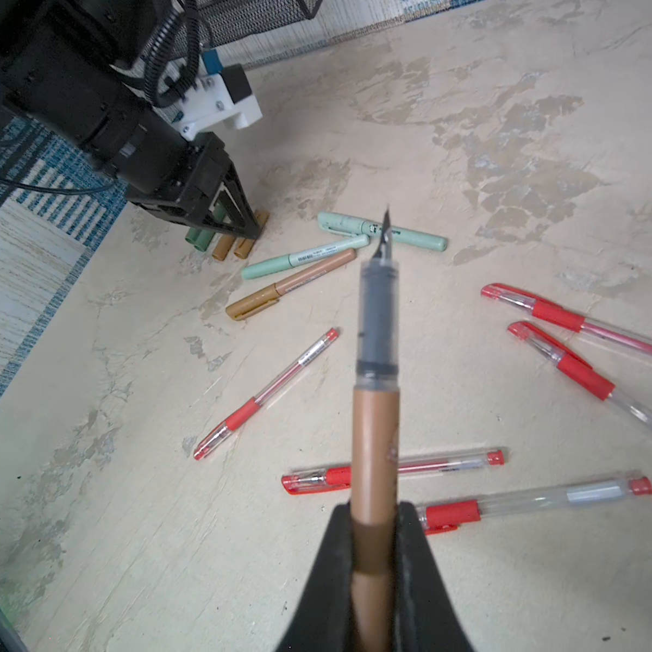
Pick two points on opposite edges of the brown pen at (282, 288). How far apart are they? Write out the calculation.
Physical size ≈ 13.5 cm
Endpoints: (229, 315), (356, 253)
Size in the image = √((356 − 229)² + (315 − 253)²) = 141 px
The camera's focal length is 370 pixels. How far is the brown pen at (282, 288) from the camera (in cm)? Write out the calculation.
Depth = focal length × physical size ÷ size in the image = 370 × 13.5 ÷ 141 = 35.4 cm
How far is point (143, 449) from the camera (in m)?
0.337
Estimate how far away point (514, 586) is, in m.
0.188
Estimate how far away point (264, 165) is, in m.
0.465
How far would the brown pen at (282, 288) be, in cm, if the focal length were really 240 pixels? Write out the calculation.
Depth = focal length × physical size ÷ size in the image = 240 × 13.5 ÷ 141 = 23.0 cm
